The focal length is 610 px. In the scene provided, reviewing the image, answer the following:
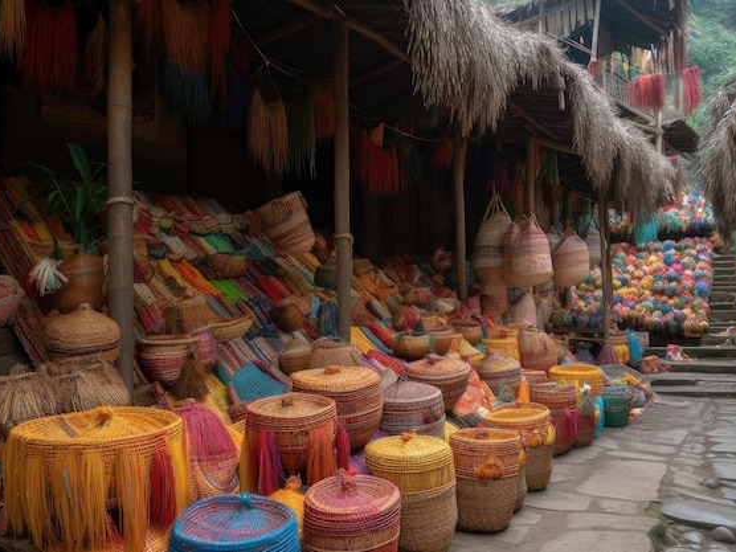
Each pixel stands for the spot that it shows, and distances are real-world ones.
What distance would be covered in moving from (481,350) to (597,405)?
3.68 ft

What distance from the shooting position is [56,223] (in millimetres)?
3899

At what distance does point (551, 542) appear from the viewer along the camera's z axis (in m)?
2.78

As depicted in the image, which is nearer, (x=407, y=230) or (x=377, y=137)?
(x=377, y=137)

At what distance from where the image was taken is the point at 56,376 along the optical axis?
2461mm

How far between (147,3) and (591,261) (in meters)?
7.18

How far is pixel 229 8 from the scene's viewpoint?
13.3 feet

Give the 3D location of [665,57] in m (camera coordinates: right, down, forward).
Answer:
(7.77, -5.72, 16.10)

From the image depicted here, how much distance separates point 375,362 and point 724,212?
6.96 metres

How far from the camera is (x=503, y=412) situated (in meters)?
3.69

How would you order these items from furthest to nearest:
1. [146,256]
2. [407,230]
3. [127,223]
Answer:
[407,230]
[146,256]
[127,223]

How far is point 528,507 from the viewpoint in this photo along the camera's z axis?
10.8ft

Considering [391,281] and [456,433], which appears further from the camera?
[391,281]

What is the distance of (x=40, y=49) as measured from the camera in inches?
132

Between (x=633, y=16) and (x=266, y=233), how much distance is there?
48.8ft

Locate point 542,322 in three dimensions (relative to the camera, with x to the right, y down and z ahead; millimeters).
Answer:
(2324, 619, 8190)

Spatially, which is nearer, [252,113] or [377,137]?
[252,113]

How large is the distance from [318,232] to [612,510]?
12.5 feet

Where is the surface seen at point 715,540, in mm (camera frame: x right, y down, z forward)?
(1652, 1259, 2930)

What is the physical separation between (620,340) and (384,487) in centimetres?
719

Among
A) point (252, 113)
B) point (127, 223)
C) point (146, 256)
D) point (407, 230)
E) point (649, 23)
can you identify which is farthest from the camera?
point (649, 23)

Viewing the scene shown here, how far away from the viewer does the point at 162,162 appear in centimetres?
518

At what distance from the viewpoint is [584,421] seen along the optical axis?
4.53 meters
